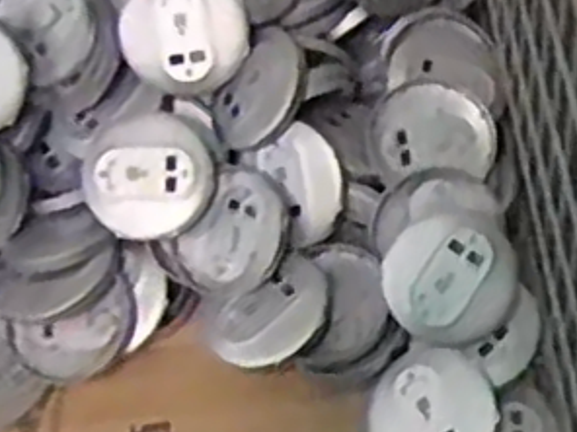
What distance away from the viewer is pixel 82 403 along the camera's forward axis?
3.660ft

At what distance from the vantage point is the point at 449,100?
3.627ft

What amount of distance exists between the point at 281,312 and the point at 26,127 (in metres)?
0.308

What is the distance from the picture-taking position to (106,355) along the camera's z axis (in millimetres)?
1152

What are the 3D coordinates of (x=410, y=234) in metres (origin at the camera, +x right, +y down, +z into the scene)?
(0.116, 0.018, 1.072)

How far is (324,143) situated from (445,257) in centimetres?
16.5

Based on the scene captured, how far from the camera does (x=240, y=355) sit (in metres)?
1.105

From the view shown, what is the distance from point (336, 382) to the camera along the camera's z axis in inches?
43.09

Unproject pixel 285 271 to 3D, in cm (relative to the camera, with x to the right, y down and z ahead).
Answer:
(-0.2, 5.5, 113.0)

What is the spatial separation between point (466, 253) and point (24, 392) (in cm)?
43.4

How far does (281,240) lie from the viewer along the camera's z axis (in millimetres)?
1126

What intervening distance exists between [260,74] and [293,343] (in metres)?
0.261

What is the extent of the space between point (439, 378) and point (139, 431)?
0.291 metres

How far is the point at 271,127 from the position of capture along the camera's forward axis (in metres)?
1.098

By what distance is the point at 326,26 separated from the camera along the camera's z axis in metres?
1.189

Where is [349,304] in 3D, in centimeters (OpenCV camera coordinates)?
(6.0, 8.6, 109.9)

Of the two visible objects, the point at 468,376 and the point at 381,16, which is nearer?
the point at 468,376

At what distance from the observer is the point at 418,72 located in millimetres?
1143

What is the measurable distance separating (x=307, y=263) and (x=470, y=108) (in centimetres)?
22.3
